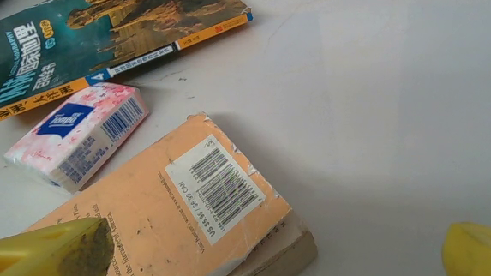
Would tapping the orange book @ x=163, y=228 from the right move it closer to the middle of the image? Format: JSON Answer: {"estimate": "no"}
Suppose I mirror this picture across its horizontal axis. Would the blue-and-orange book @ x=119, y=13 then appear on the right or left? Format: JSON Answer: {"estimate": "left"}
